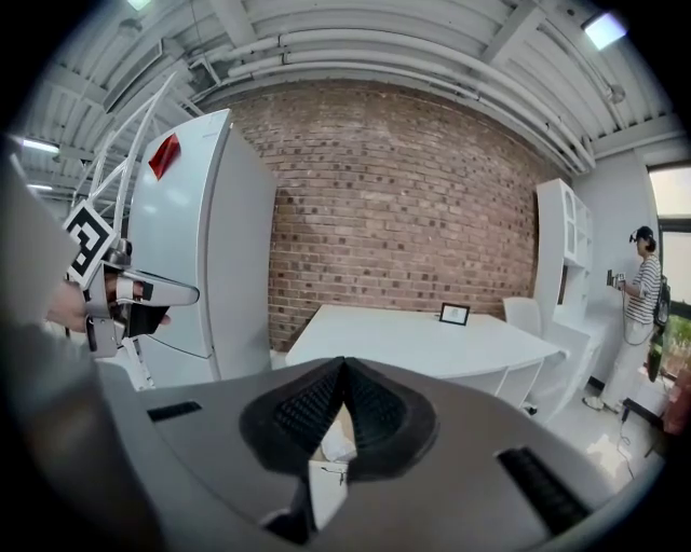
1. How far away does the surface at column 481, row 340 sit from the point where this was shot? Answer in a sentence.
I'd estimate 60.5 centimeters.
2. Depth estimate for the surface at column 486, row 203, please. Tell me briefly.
93.9 centimeters or so.
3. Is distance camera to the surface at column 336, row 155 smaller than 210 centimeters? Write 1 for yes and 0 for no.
1
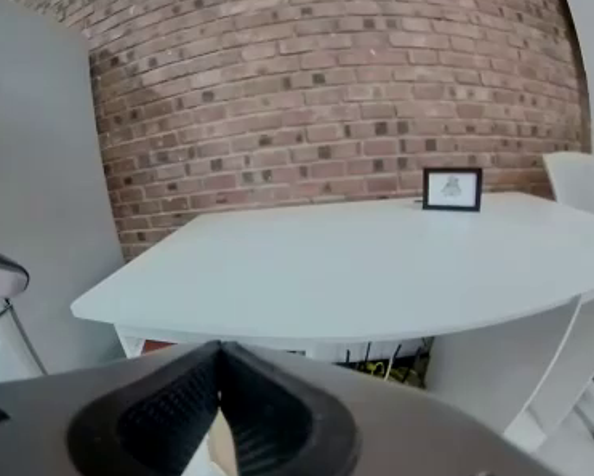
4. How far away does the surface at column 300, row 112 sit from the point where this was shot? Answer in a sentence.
I'd estimate 73.1 centimeters.
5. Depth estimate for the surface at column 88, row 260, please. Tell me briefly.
57.7 centimeters or so.
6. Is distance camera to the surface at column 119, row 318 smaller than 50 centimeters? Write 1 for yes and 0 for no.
1
